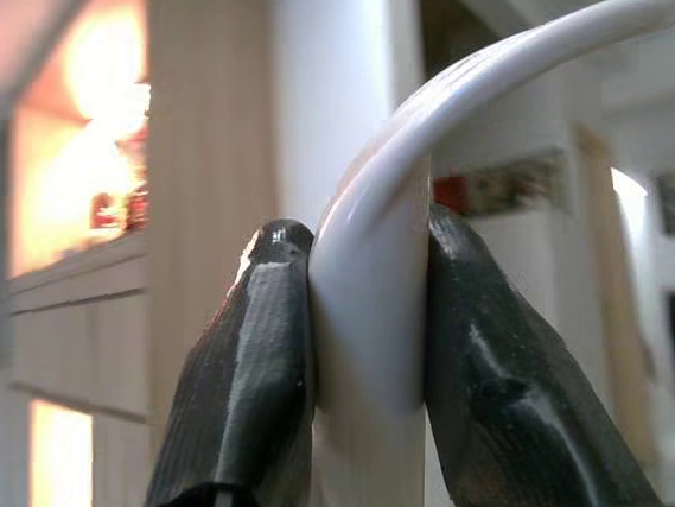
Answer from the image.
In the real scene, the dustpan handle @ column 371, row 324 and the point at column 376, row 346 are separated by 4 millimetres, point to point.
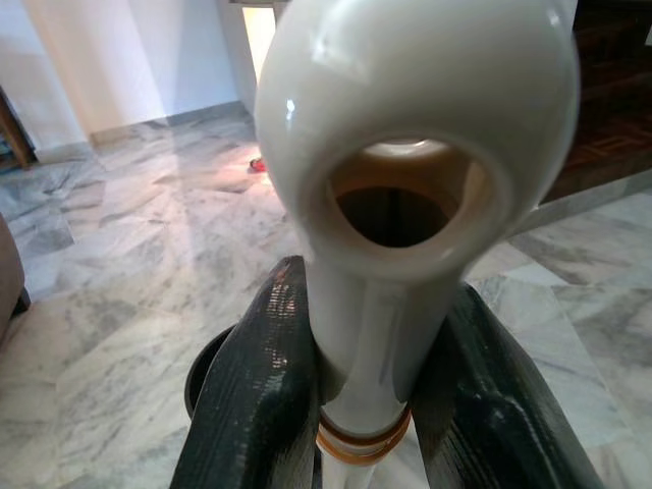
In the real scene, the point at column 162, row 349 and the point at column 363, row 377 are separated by 1201 millimetres, point to point.
